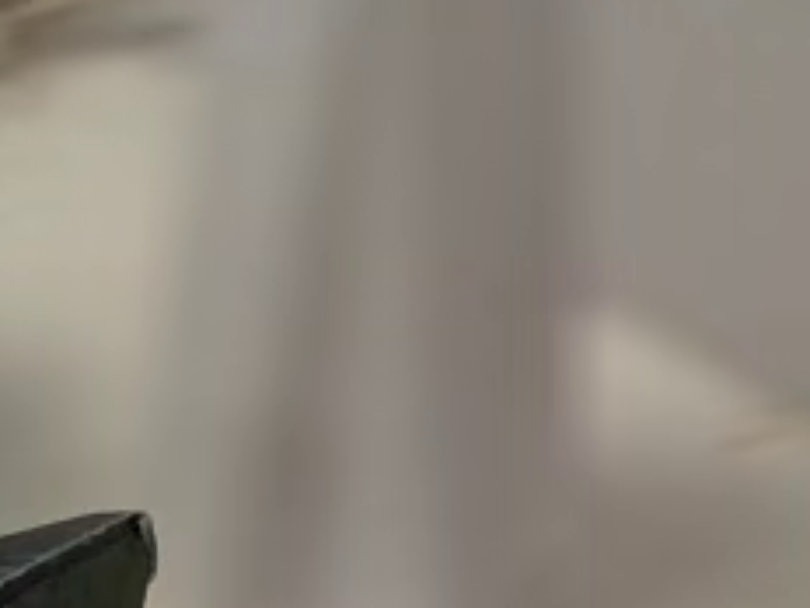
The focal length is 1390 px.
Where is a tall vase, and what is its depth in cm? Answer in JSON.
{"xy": [399, 214], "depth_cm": 19.0}
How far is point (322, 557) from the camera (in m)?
0.22
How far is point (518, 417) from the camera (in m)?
0.21
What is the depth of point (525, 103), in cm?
18.6
